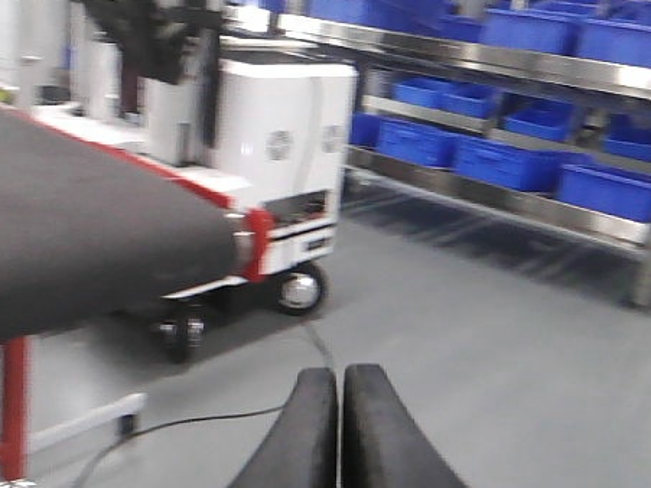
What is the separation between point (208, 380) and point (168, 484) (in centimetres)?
43.9

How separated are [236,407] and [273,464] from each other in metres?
1.841

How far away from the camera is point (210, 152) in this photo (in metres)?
2.051

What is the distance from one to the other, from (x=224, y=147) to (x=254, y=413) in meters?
0.737

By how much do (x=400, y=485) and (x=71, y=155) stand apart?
3.684 ft

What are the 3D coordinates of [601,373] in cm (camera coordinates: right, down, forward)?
(87.6, 41.1, 226.0)

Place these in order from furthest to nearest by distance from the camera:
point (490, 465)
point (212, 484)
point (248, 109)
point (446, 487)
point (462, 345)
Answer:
point (462, 345), point (248, 109), point (490, 465), point (212, 484), point (446, 487)

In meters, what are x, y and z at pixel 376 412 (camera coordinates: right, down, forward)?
(0.007, 0.023, 0.098)

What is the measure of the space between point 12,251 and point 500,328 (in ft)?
6.661

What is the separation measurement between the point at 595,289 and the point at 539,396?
1.064 m

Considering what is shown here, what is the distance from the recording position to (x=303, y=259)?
229.5 cm

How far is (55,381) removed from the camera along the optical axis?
1.893 m

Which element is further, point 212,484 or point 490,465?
point 490,465

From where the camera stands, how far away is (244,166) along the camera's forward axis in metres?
2.001

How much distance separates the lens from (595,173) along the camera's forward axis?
8.990 ft

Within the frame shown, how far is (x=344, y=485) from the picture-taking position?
0.340 ft

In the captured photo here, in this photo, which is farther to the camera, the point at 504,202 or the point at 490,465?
the point at 504,202

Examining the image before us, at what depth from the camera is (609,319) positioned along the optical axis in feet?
8.786

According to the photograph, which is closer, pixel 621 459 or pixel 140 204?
pixel 140 204

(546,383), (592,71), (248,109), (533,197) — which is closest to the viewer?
(248,109)

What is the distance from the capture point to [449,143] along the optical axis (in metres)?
3.188

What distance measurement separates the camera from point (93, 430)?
5.619 feet

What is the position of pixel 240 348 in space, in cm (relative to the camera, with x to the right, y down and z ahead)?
(-25.6, 31.7, 216.6)
